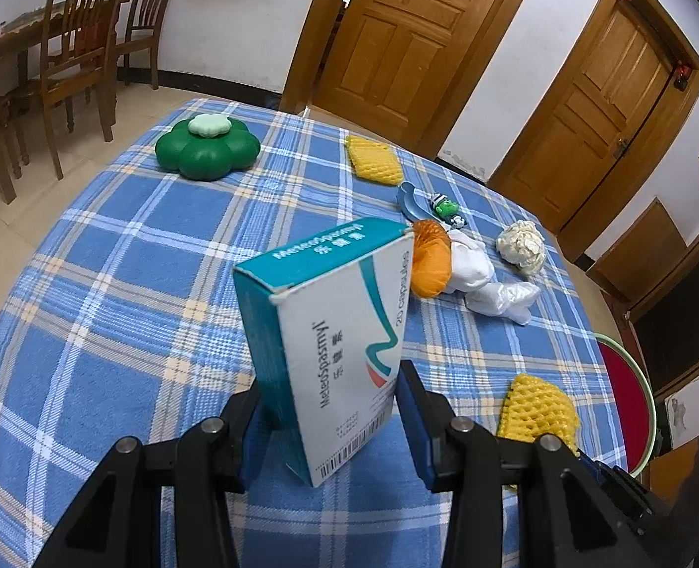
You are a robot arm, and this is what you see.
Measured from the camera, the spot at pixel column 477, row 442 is 6.7 centimetres away.
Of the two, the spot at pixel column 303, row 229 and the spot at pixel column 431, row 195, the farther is the spot at pixel column 431, row 195.
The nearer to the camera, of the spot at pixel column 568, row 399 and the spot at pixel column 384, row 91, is the spot at pixel column 568, row 399.
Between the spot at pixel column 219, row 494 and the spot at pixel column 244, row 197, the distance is 21.3 centimetres.
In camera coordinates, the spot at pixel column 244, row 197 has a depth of 22.3 centimetres.
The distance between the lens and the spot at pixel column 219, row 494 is 5.2 centimetres.
